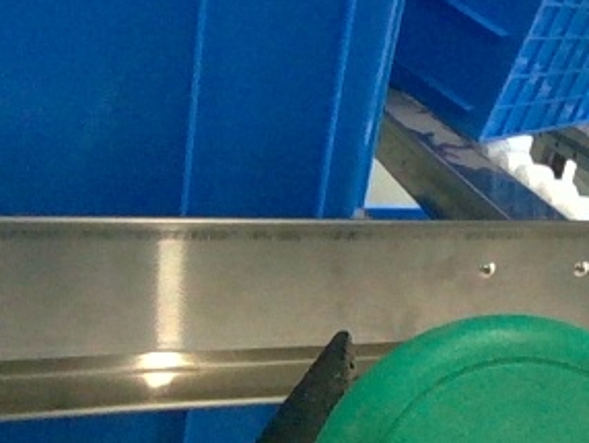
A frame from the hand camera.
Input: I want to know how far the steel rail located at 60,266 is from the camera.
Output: 36.4 centimetres
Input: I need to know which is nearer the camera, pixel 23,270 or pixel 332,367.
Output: Pixel 332,367
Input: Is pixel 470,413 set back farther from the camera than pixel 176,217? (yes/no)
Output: No
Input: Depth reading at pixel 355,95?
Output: 40.2 centimetres
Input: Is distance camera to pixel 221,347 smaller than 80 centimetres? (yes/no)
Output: Yes
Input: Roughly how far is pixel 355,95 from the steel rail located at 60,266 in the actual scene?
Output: 15.5 centimetres
